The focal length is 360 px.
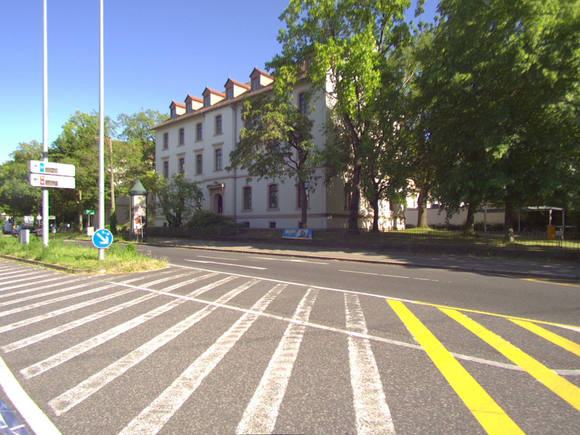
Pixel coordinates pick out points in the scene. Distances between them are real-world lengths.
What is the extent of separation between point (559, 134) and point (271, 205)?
22925 mm

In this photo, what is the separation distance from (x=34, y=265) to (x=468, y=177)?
18.0 metres

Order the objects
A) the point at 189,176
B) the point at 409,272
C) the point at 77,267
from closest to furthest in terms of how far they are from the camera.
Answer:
the point at 77,267
the point at 409,272
the point at 189,176

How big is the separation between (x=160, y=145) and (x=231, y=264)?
3667 cm

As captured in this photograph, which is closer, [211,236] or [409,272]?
[409,272]

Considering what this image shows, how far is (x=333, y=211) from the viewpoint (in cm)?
3072

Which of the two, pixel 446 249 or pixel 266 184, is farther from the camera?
pixel 266 184

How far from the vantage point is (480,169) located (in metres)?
16.9

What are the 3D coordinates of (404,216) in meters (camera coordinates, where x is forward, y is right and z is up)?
(41.97, 13.03, 0.05)

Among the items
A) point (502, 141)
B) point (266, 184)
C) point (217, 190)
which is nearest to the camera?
point (502, 141)

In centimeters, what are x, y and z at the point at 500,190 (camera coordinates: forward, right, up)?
(1584, 894, 113)

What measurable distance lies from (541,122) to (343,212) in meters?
17.5

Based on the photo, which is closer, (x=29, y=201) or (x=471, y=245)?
(x=471, y=245)

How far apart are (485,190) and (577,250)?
14.4ft

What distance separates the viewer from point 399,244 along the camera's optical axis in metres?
19.4

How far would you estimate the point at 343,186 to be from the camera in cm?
3190

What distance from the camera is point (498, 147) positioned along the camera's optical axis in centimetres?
1540

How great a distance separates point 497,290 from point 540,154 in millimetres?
10089

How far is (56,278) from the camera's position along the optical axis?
378 inches

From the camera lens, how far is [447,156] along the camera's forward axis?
64.3 feet

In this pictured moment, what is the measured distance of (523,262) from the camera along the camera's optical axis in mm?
14454

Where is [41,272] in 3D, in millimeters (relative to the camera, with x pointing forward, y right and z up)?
(10745, -7606, -1644)

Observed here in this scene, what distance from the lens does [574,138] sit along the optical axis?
15079 millimetres
